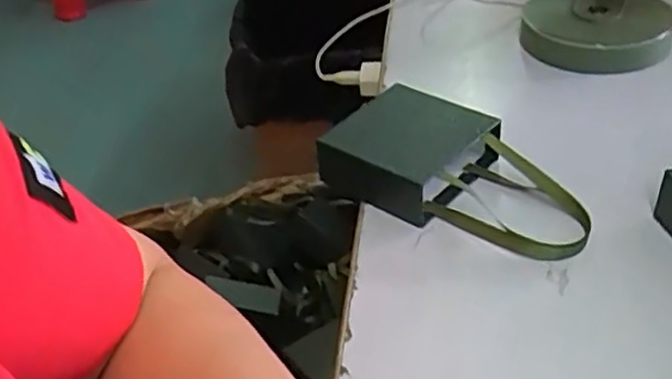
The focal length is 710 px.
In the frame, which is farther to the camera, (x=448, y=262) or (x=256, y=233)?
(x=256, y=233)

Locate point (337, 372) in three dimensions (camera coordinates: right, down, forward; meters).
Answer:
(0.001, 0.095, 0.370)

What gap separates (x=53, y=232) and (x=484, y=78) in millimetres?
438

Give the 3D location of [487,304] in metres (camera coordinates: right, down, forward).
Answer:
(0.085, 0.065, 0.399)

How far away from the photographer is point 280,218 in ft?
2.919

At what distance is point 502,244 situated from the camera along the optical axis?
1.390 feet

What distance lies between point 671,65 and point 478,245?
27.1 cm

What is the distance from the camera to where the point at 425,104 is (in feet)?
1.623

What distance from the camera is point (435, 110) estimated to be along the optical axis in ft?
1.615

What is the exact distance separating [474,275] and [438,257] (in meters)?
0.024

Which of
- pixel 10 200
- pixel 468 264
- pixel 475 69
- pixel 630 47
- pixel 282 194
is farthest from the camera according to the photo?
pixel 282 194

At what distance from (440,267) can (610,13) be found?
0.320 meters

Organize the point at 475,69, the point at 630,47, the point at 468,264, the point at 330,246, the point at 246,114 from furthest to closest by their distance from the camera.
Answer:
the point at 246,114, the point at 330,246, the point at 475,69, the point at 630,47, the point at 468,264

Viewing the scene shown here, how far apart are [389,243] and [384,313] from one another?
0.176 ft

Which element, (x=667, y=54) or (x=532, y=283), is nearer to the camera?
(x=532, y=283)

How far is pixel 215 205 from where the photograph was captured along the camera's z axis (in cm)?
91.3

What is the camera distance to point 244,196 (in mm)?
944

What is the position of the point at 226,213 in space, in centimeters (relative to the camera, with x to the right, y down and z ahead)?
(-13.7, 3.0, 89.3)

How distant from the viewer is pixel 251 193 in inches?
37.66

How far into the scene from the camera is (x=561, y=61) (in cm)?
57.8

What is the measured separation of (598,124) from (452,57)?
0.451 ft

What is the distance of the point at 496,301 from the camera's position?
39.9cm
